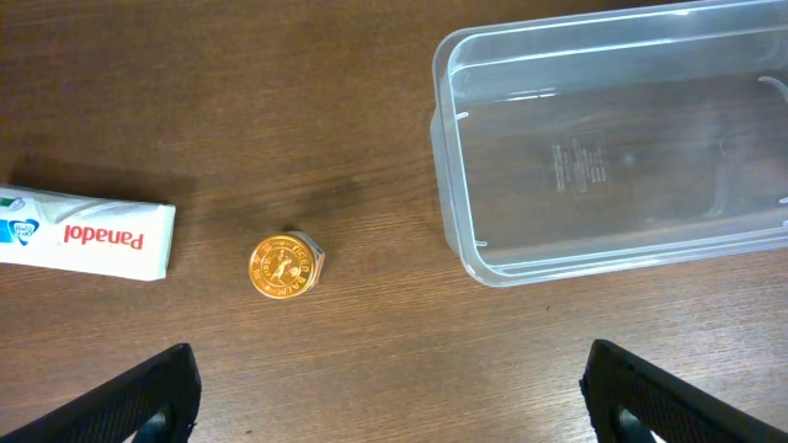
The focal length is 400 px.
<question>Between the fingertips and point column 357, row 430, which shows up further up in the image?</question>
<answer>The fingertips are further up in the image.</answer>
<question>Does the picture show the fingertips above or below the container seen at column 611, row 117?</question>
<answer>In the picture, the fingertips are below the container seen at column 611, row 117.</answer>
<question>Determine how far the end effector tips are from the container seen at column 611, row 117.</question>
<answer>Around 29.5 cm to the container seen at column 611, row 117.</answer>
